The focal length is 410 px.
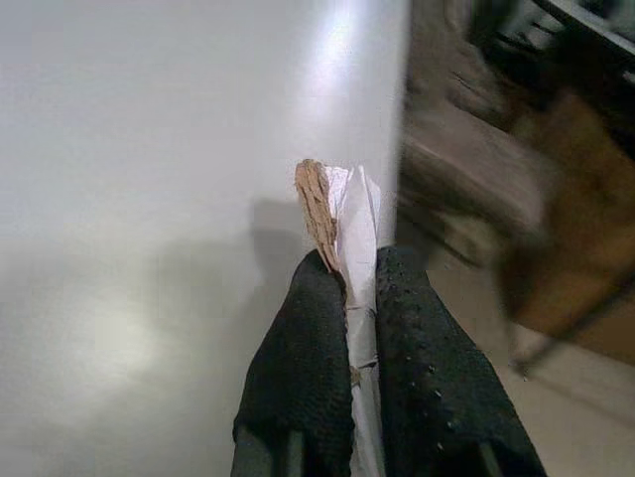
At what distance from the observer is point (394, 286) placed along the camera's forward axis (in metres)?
0.076

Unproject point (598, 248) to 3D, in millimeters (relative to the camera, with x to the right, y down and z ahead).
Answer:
(632, 24, 917)

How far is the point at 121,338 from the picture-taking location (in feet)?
0.308

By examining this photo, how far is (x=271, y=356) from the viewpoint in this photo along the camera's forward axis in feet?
0.208

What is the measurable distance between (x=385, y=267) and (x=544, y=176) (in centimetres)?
97.8

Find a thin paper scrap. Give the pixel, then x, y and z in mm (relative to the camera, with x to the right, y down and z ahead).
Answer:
[332, 209], at (3, -7, 98)

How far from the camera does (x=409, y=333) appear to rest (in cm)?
6.5

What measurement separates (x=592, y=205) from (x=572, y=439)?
0.546 meters

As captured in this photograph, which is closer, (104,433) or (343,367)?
(343,367)

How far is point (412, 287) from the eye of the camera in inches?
2.96

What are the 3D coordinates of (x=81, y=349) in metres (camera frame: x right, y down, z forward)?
(-0.055, 0.025, 0.093)

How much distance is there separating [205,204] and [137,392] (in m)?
0.058

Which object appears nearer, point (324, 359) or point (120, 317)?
point (324, 359)

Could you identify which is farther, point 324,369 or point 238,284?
point 238,284

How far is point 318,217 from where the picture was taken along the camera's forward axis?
97mm

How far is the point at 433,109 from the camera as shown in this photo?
98.8cm

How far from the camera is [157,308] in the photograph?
9.9cm

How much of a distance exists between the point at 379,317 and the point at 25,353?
3.16 inches
